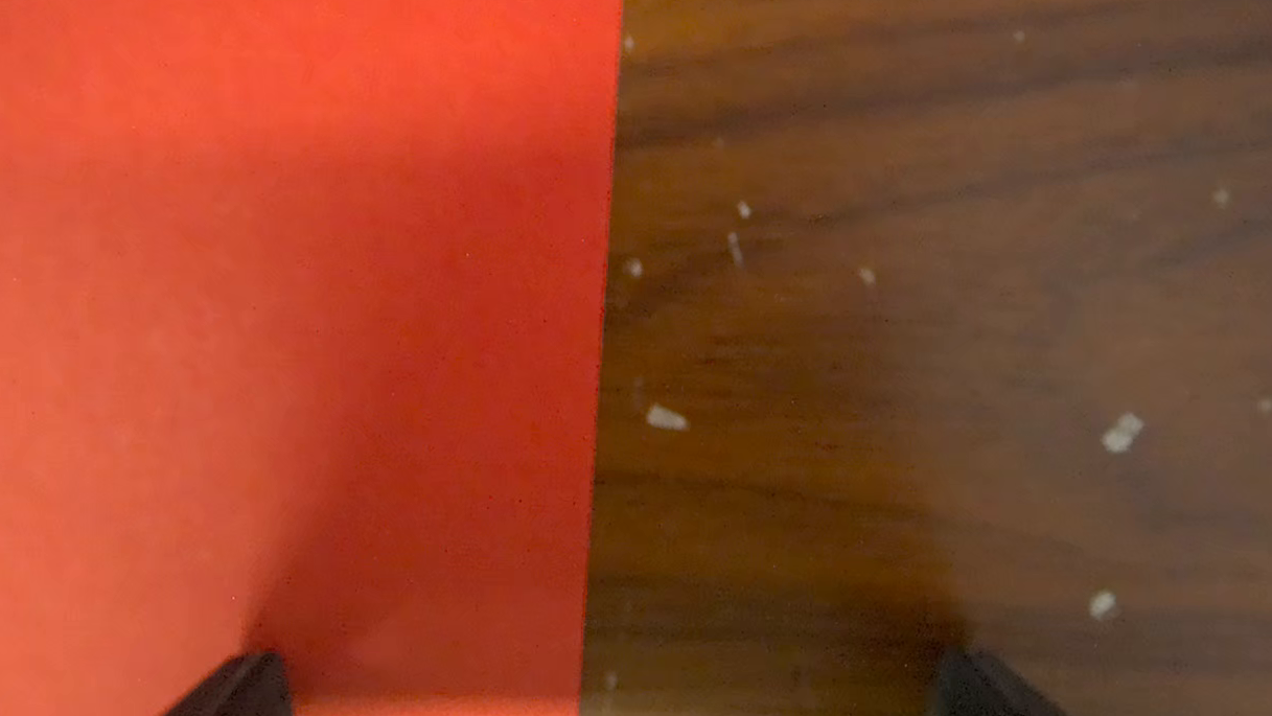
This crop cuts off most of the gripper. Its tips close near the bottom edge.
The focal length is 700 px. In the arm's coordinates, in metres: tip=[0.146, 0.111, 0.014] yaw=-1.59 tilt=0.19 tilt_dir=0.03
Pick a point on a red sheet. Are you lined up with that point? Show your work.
Red sheet: pixel (32, 212)
Going straight down, the gripper lands at: (582, 679)
Error right in the image ≈ -0.061 m
Error up in the image ≈ 0.062 m
Image right, in the arm's axes = (cos(yaw), sin(yaw)) = (cos(-1.59), sin(-1.59)) = (-0.019, -1.000)
Image up, in the arm's axes = (-sin(yaw), cos(yaw)) = (1.000, -0.019)
Move = error right * image right + error up * image up = -0.061 * (-0.019, -1.000) + 0.062 * (1.000, -0.019) = (0.063, 0.060) m
Goal = tip + move = (0.146, 0.111) + (0.063, 0.060) = (0.209, 0.171) m
Length of the move = sqrt(0.063^2 + 0.060^2) = 0.087 m
Lined up (within 0.02 m)? 0.087 >= 0.02, so no
